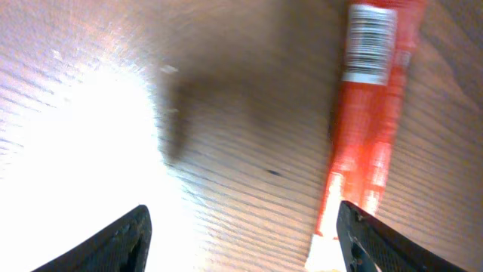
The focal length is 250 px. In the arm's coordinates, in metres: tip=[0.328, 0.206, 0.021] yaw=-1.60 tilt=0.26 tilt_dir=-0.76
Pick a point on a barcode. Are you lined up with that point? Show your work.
Barcode: pixel (371, 35)
Going straight down, the gripper lands at: (228, 189)
Error right in the picture: about 0.066 m
Error up in the picture: about 0.075 m
Picture right, in the arm's axes = (cos(yaw), sin(yaw)) = (cos(-1.60), sin(-1.60)) = (-0.029, -1.000)
Picture up, in the arm's axes = (-sin(yaw), cos(yaw)) = (1.000, -0.029)
Move = error right * picture right + error up * picture up = 0.066 * (-0.029, -1.000) + 0.075 * (1.000, -0.029) = (0.073, -0.068) m
Goal = tip + move = (0.328, 0.206) + (0.073, -0.068) = (0.401, 0.138) m
Distance to move = sqrt(0.073^2 + (-0.068)^2) = 0.100 m
Lined up (within 0.02 m)? 0.100 >= 0.02, so no
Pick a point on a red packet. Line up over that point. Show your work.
Red packet: pixel (385, 20)
Going straight down, the gripper lands at: (228, 189)
Error right in the picture: about 0.070 m
Error up in the picture: about 0.081 m
Picture right, in the arm's axes = (cos(yaw), sin(yaw)) = (cos(-1.60), sin(-1.60)) = (-0.029, -1.000)
Picture up, in the arm's axes = (-sin(yaw), cos(yaw)) = (1.000, -0.029)
Move = error right * picture right + error up * picture up = 0.070 * (-0.029, -1.000) + 0.081 * (1.000, -0.029) = (0.079, -0.072) m
Goal = tip + move = (0.328, 0.206) + (0.079, -0.072) = (0.407, 0.134) m
Distance to move = sqrt(0.079^2 + (-0.072)^2) = 0.107 m
Lined up to begin with (within 0.02 m)? 0.107 >= 0.02, so no
